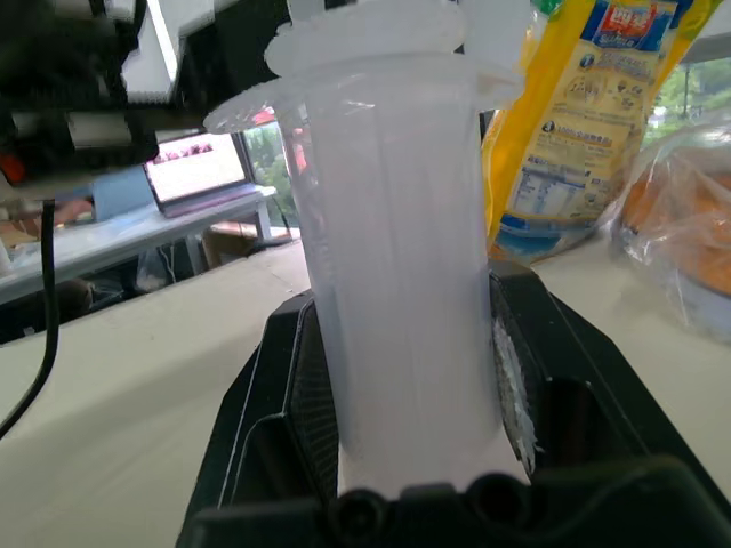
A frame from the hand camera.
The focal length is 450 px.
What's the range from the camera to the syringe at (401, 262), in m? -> Looks like 0.074 m.
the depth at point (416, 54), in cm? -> That's 6.9 cm.
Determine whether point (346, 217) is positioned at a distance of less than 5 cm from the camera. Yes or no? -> no
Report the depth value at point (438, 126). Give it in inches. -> Its depth is about 2.8 in.
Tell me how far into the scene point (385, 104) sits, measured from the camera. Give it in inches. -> I'd estimate 2.7 in.
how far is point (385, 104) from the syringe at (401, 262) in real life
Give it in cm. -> Roughly 2.5 cm.
